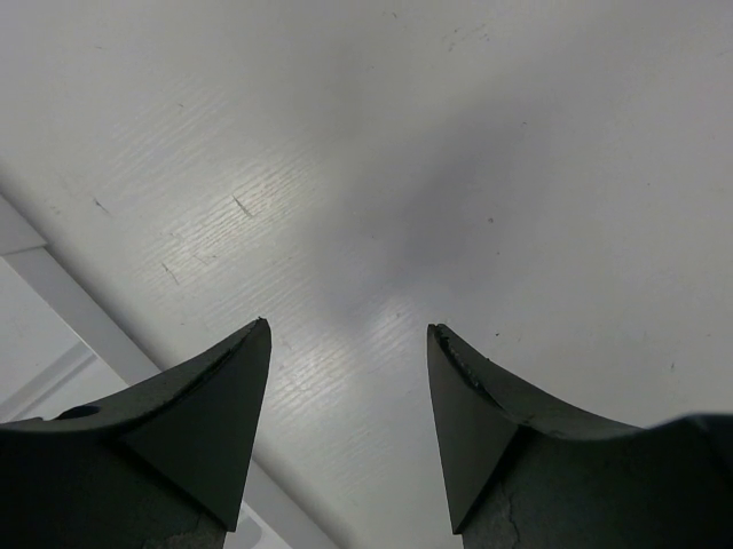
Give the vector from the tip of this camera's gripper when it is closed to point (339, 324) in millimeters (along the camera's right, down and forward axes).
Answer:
(-11, 14, 153)

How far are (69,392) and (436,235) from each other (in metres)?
0.266

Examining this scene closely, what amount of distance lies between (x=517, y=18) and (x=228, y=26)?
173 millimetres

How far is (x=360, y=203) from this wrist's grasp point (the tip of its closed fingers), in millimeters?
152

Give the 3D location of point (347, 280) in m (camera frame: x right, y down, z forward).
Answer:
(-0.011, 0.002, 0.296)

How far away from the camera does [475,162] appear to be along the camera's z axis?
0.286 meters

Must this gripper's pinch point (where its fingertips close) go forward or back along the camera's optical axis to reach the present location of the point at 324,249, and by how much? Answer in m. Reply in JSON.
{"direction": "forward", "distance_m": 0.142}

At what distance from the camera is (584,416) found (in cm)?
7.5

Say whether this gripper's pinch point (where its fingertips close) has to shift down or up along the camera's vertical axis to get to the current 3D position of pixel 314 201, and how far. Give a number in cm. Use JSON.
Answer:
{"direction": "up", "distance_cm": 6.6}

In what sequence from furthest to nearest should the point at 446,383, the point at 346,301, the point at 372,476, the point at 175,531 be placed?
the point at 372,476 → the point at 346,301 → the point at 446,383 → the point at 175,531

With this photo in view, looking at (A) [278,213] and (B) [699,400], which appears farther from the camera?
(B) [699,400]

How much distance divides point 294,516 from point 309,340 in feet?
0.417

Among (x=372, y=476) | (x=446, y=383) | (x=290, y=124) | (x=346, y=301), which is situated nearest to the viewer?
(x=446, y=383)

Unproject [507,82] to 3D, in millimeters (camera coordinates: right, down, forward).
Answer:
(89, -121, 277)

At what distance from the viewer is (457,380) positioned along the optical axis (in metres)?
0.101

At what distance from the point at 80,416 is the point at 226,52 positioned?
0.250m

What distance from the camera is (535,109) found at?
11.08 inches

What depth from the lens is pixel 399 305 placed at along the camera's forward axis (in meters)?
0.302

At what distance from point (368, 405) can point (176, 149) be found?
21.0 cm

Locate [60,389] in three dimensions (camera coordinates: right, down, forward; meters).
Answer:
(-0.203, 0.075, 0.295)

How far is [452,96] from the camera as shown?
0.277m

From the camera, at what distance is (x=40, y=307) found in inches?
11.16

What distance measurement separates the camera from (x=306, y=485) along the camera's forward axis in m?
0.325

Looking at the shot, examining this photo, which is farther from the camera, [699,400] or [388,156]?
[699,400]

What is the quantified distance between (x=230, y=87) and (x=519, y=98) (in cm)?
17.8

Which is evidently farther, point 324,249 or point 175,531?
point 324,249

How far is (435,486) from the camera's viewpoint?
33.2cm
